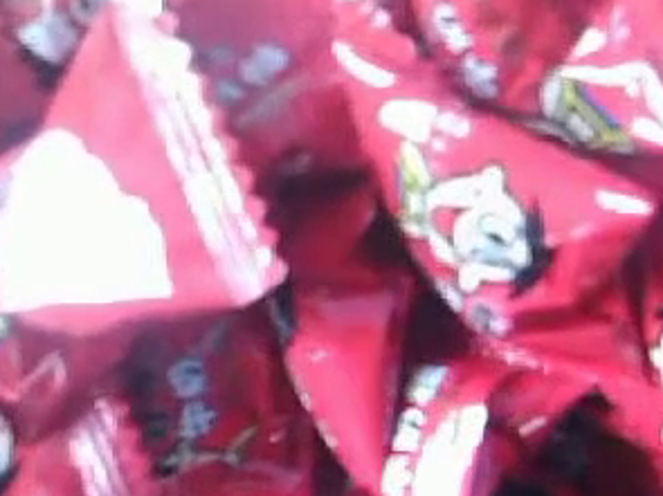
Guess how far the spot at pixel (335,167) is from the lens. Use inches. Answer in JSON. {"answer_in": 4.0}
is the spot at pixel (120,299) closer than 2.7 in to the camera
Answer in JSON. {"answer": false}
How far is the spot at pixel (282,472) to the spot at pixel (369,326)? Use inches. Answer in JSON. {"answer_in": 1.1}
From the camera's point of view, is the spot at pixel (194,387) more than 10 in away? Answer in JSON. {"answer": false}
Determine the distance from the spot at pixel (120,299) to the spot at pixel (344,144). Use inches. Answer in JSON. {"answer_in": 0.9}
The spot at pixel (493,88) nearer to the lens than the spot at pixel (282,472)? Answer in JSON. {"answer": true}
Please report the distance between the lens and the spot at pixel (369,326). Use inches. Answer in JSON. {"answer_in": 3.9}
